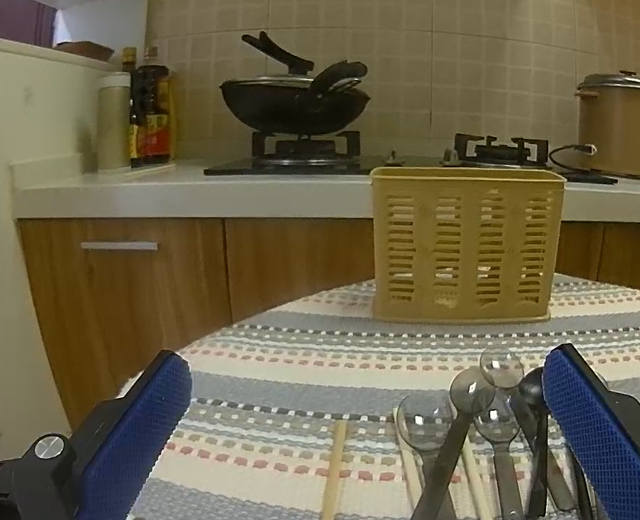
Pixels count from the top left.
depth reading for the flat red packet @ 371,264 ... not in frame
estimated 3D distance, the basket @ 467,245 to the spot at 151,286 ... 494mm
depth to the spot at 522,79 ... 1074mm
estimated depth of the spot at 275,119 ... 799mm
